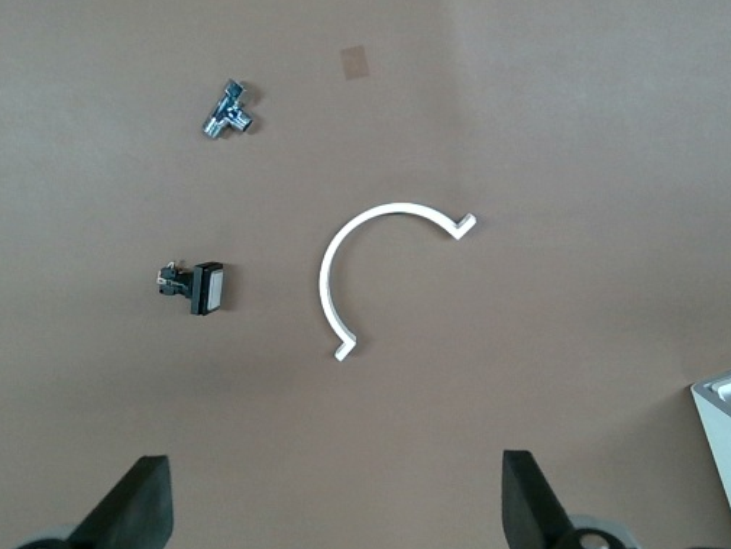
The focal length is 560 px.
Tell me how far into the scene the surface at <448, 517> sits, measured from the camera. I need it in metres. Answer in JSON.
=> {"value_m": 0.63}
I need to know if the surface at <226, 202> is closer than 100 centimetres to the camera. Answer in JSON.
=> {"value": true}
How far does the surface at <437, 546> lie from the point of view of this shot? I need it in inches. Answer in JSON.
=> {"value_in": 25}
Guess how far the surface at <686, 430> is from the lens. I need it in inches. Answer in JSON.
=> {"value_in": 24}
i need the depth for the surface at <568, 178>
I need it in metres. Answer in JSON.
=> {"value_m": 0.55}
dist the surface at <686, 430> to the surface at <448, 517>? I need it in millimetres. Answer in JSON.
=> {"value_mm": 274}
